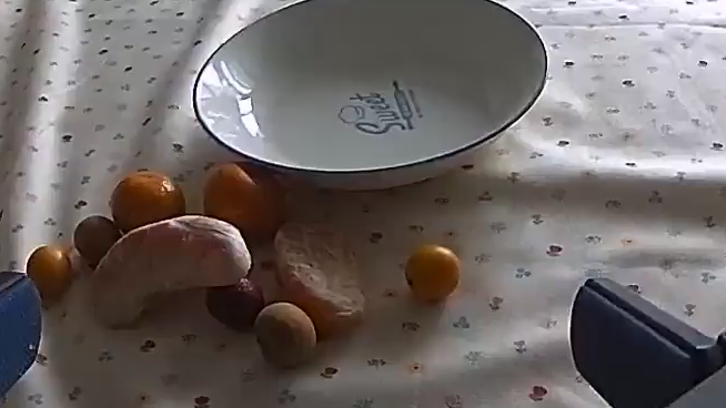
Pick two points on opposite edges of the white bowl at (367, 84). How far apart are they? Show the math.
True size ≈ 20.5 cm
Edges: (195, 105), (546, 70)
Size in pixels = √((546 - 195)² + (105 - 70)²) = 353 px
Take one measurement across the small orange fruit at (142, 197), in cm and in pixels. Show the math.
True size ≈ 3.8 cm
Edges: (111, 207), (178, 187)
Size in pixels = √((178 - 111)² + (207 - 187)²) = 70 px
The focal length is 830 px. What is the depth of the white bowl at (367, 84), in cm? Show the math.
Distance = focal length · true size / size in pixels = 830 · 20.5 / 353 = 48.2 cm
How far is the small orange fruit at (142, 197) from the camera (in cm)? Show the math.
Distance = focal length · true size / size in pixels = 830 · 3.8 / 70 = 45.1 cm
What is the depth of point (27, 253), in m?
0.432
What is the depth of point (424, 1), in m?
0.555
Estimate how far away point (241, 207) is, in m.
0.409
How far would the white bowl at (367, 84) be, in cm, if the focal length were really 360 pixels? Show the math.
Distance = focal length · true size / size in pixels = 360 · 20.5 / 353 = 20.9 cm
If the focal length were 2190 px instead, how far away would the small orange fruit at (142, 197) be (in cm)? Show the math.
Distance = focal length · true size / size in pixels = 2190 · 3.8 / 70 = 118.9 cm
